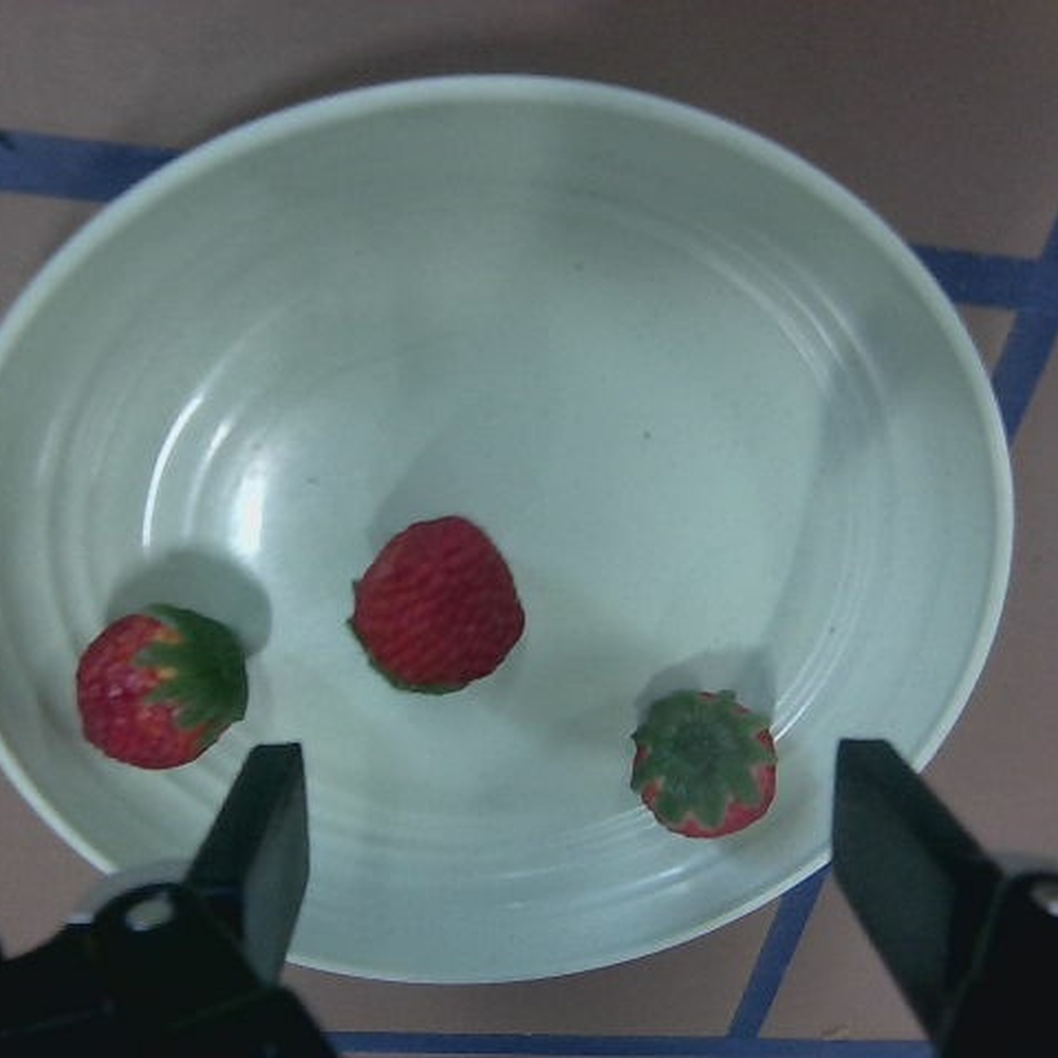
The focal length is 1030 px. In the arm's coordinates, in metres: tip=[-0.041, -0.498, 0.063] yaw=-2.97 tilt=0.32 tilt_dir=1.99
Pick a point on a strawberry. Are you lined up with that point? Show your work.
Strawberry: pixel (162, 684)
Going straight down, the gripper lands at: (532, 575)
Error right in the picture ≈ -0.071 m
Error up in the picture ≈ -0.004 m
Picture right, in the arm's axes = (cos(yaw), sin(yaw)) = (cos(-2.97), sin(-2.97)) = (-0.985, -0.171)
Picture up, in the arm's axes = (-sin(yaw), cos(yaw)) = (0.171, -0.985)
Move = error right × picture right + error up × picture up = -0.071 × (-0.985, -0.171) + (-0.004) × (0.171, -0.985) = (0.069, 0.016) m
New position = tip + move = (-0.041, -0.498) + (0.069, 0.016) = (0.028, -0.482) m
Length of the move = √(0.069² + 0.016²) = 0.071 m
Lined up (within 0.02 m)? 0.071 ≥ 0.02, so no
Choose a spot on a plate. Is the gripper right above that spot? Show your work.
Plate: pixel (569, 314)
Going straight down, the gripper lands at: (532, 575)
Error right in the picture ≈ 0.007 m
Error up in the picture ≈ 0.056 m
Picture right, in the arm's axes = (cos(yaw), sin(yaw)) = (cos(-2.97), sin(-2.97)) = (-0.985, -0.171)
Picture up, in the arm's axes = (-sin(yaw), cos(yaw)) = (0.171, -0.985)
Move = error right × picture right + error up × picture up = 0.007 × (-0.985, -0.171) + 0.056 × (0.171, -0.985) = (0.003, -0.056) m
New position = tip + move = (-0.041, -0.498) + (0.003, -0.056) = (-0.038, -0.554) m
Length of the move = √(0.003² + (-0.056)²) = 0.056 m
Lined up (within 0.02 m)? 0.056 ≥ 0.02, so no
